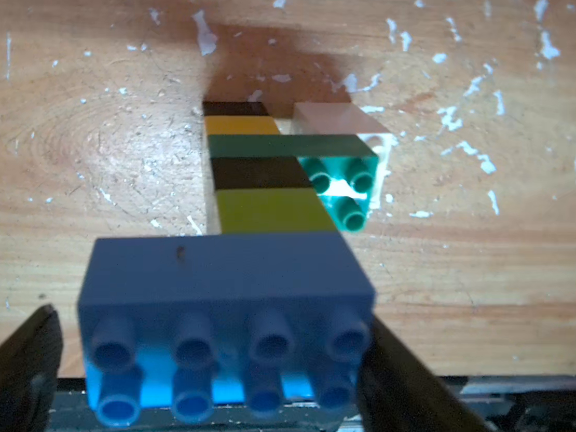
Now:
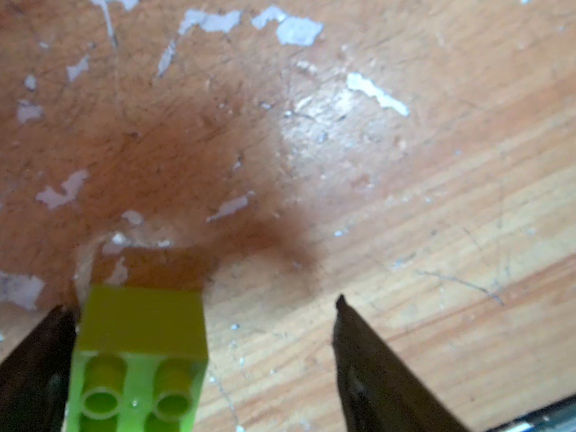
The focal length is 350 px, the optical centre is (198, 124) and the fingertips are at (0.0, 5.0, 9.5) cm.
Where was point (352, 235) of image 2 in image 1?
[448, 250]
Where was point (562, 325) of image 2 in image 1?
[486, 336]
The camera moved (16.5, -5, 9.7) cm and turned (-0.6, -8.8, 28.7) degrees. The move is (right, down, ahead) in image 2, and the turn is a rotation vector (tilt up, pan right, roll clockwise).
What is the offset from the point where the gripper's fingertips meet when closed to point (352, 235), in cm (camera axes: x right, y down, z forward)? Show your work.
Match in image 1: (448, 250)
Lens distortion: small
With the camera's turn undone = (448, 250) rotated by (0.6, 8.8, -28.7) degrees = (573, 95)
Shift in x = 573 − 352 = 221 px
Pixels from centre = 573 − 198 = 375 px
Depth = (focal length × move right − pixels from centre × move ahead) / shift = (350 × 16.5 − 375 × 9.7) / 221 = (5775 − 3637.5) / 221 = 2137.5 / 221 = 9.7 cm
Right of the camera ≈ 4.3 cm
Down from the camera ≈ 2.9 cm
From the fingertips = (right, down, depth) − fingertips = (4.3, 2.9, 9.7) − (0.0, 5.0, 9.5) = (4.3, -2.1, 0.2) cm
If I closed now, would that point be between the fingertips? no
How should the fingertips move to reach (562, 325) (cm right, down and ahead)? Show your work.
Match in image 1: (486, 336)
Lens distortion: small
With the camera's turn undone = (486, 336) rotated by (0.6, 8.8, -28.7) degrees = (671, 161)
Shift in y = 161 − 325 = -164 px
Pixels from centre = 161 − 124 = 37 px
Depth = (focal length × move down − pixels from centre × move ahead) / shift = (350 × (-5) − 37 × 9.7) / (-164) = (-1750 − 358.9) / (-164) = -2108.9 / (-164) = 12.9 cm
Right of the camera ≈ 13.5 cm
Down from the camera ≈ 7.0 cm
From the fingertips = (right, down, depth) − fingertips = (13.5, 7.0, 12.9) − (0.0, 5.0, 9.5) = (13.5, 2.0, 3.4) cm
If I closed now, would that point be between the fingertips? no
